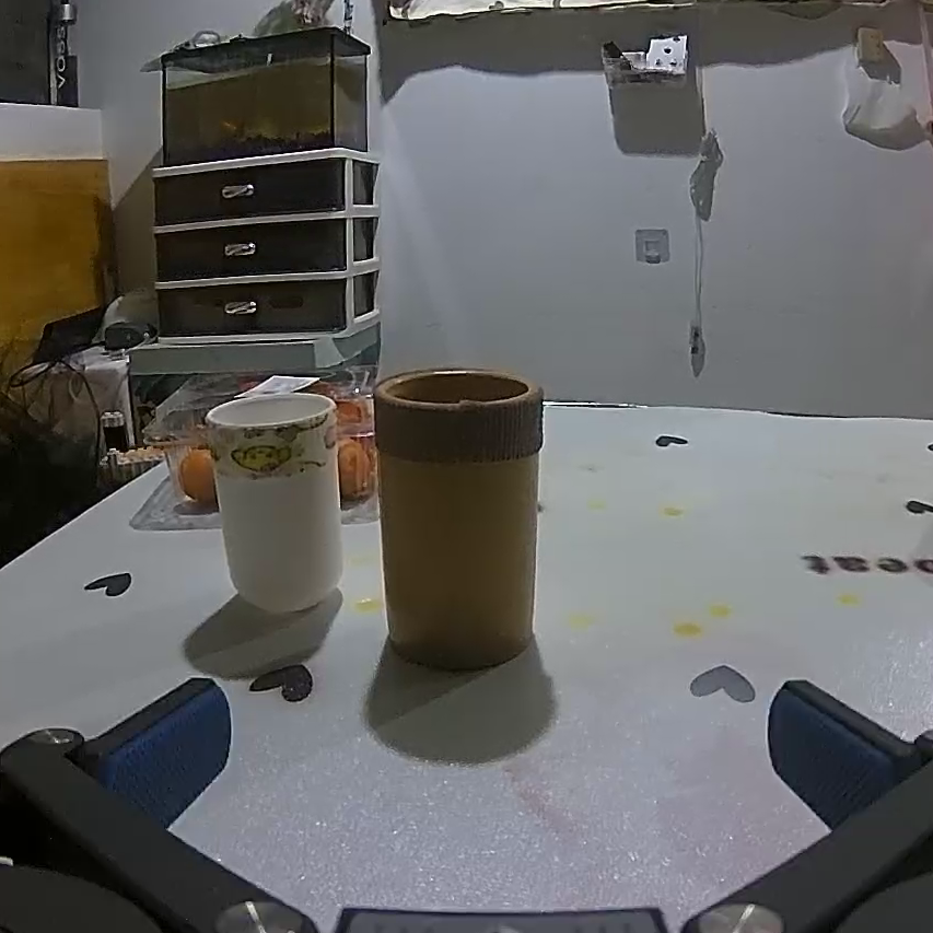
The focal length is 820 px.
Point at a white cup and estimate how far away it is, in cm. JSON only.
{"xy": [276, 501], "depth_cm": 37.8}
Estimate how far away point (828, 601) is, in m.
0.414
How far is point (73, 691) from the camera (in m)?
0.332
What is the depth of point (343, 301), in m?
1.193
